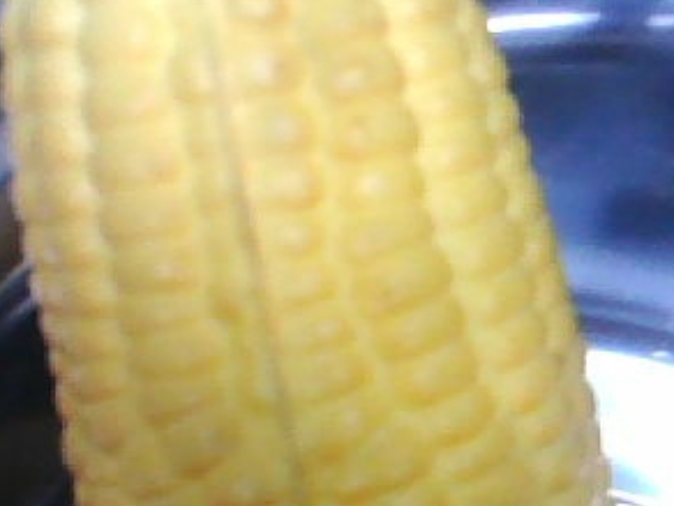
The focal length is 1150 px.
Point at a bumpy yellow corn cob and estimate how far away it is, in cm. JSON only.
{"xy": [333, 456], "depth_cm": 8.9}
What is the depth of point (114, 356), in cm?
9.0
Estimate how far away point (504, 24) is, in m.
0.15
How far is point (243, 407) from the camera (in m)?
0.09
